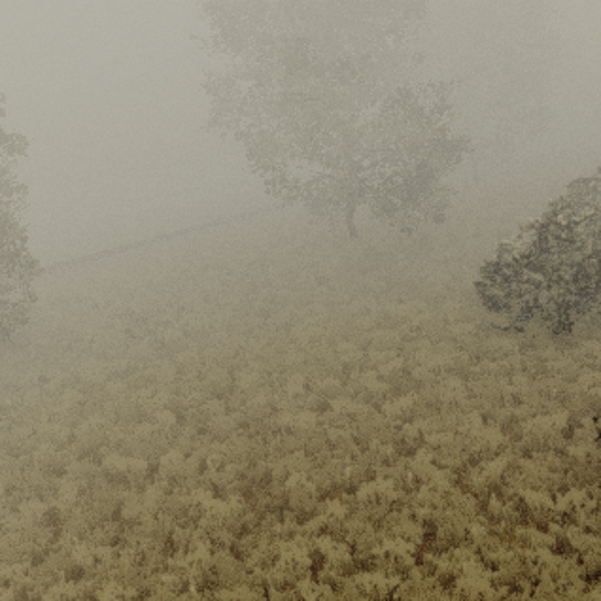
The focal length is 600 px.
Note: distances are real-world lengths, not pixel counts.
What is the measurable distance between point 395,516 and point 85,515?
5528mm

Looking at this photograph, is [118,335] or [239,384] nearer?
[239,384]

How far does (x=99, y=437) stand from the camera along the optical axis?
1385 cm

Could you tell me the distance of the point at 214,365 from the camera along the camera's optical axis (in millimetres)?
17320

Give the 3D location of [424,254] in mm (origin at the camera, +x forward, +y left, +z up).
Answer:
(26985, -5457, 2130)

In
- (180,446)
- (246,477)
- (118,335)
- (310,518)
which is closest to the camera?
(310,518)

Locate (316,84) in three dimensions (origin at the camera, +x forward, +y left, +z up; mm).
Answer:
(28277, -733, 10394)

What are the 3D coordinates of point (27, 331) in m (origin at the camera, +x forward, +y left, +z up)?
(25.96, 11.86, -1.29)

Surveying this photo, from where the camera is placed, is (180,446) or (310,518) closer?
(310,518)

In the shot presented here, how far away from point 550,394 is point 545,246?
403 centimetres

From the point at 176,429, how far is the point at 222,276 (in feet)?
54.4

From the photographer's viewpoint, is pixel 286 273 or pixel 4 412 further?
pixel 286 273

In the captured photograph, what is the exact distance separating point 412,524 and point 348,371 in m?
6.95

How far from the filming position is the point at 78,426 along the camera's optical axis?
15.2 m

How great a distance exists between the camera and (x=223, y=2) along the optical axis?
90.0 ft

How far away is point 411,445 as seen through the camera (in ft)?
40.3

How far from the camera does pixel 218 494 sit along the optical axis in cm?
1192

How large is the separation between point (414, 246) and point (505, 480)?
1983cm

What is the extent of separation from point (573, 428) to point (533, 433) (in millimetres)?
1113

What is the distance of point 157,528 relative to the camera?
410 inches

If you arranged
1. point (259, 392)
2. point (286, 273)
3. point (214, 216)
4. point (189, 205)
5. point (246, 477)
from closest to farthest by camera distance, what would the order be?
point (246, 477) < point (259, 392) < point (286, 273) < point (214, 216) < point (189, 205)
